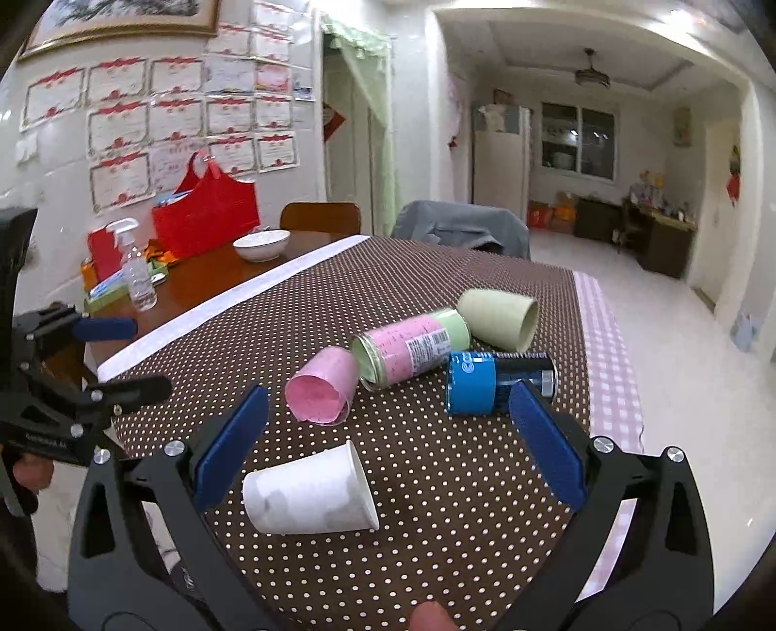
Would the pink cup at <319, 395> go between two walls 1.6 inches apart? Return a boolean.
false
Depth reading at the pale green cup at <499, 318>? A rough figure will do. Don't use digits.
fourteen inches
